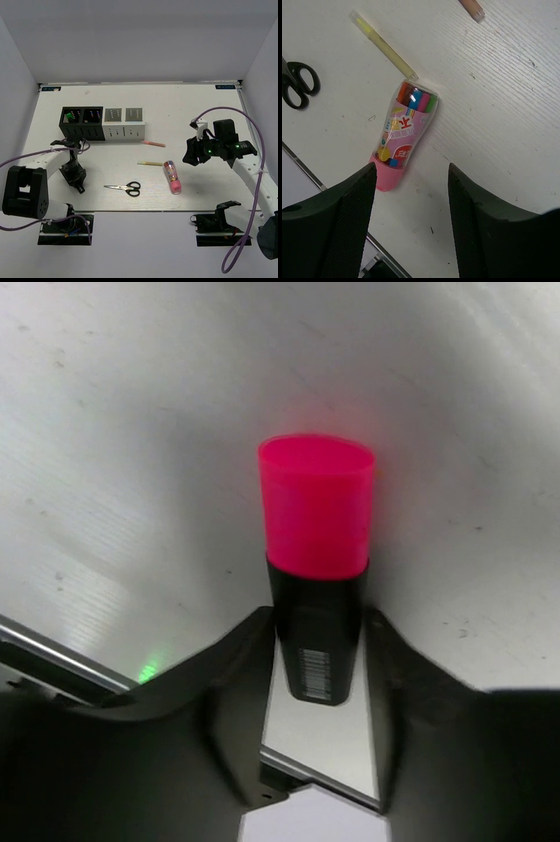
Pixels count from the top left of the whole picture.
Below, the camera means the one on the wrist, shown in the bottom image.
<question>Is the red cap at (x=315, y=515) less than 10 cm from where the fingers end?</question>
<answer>yes</answer>
